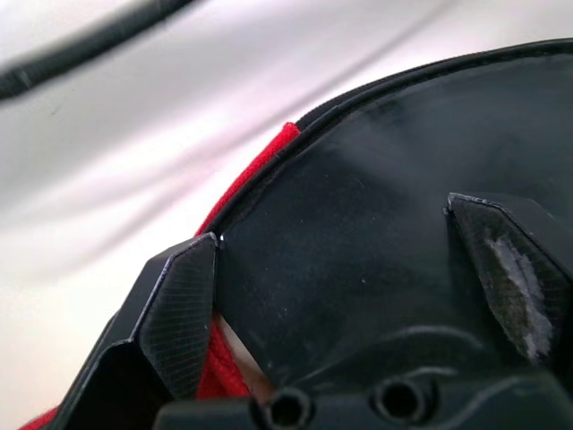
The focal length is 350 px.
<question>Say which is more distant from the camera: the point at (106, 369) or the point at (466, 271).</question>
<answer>point at (466, 271)</answer>
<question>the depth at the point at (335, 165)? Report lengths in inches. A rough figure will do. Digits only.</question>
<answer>4</answer>
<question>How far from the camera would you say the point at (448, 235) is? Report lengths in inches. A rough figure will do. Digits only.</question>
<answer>4</answer>
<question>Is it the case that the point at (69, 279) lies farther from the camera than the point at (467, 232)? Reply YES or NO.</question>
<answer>YES</answer>
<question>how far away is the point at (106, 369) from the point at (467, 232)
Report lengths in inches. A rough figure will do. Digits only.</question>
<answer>3</answer>
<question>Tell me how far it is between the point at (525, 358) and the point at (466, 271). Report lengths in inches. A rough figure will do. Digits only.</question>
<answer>1</answer>
